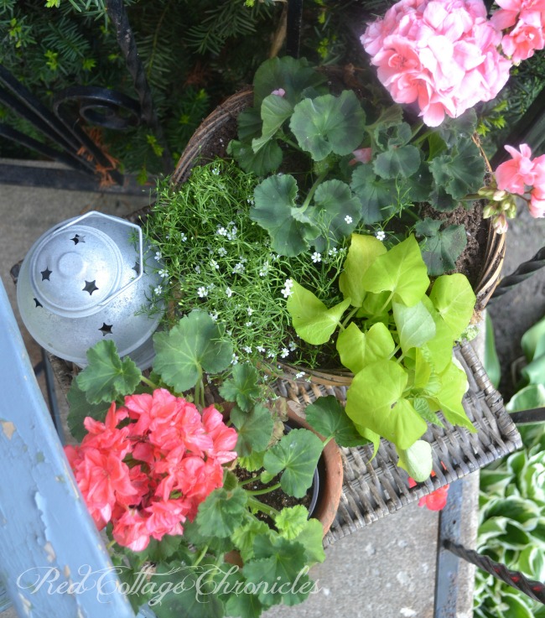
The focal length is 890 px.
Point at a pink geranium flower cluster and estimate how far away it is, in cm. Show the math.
Position in the image: (150, 465)
Endpoints: (90, 509), (220, 415)
Size in the image = sqrt((220 - 90)^2 + (509 - 415)^2) = 160 px
True size ≈ 14.1 cm
Distance from the camera = focal length * true size / size in the image = 890 * 14.1 / 160 = 78.4 cm
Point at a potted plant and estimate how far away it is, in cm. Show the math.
Position in the image: (201, 476)
Endpoints: (106, 340), (289, 602)
Size in the image = sqrt((289 - 106)^2 + (602 - 340)^2) = 320 px
True size ≈ 30.3 cm
Distance from the camera = focal length * true size / size in the image = 890 * 30.3 / 320 = 84.3 cm
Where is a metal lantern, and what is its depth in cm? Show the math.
Position in the image: (90, 288)
Endpoints: (54, 228), (141, 367)
Size in the image = sqrt((141 - 54)^2 + (367 - 228)^2) = 164 px
True size ≈ 17.4 cm
Distance from the camera = focal length * true size / size in the image = 890 * 17.4 / 164 = 94.4 cm
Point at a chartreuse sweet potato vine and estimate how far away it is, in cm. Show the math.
Position in the image: (393, 343)
Endpoints: (363, 236), (428, 474)
Size in the image = sqrt((428 - 363)^2 + (474 - 236)^2) = 247 px
True size ≈ 24.6 cm
Distance from the camera = focal length * true size / size in the image = 890 * 24.6 / 247 = 88.6 cm
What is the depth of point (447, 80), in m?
0.812
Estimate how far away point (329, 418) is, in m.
0.919
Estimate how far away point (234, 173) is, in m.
0.979
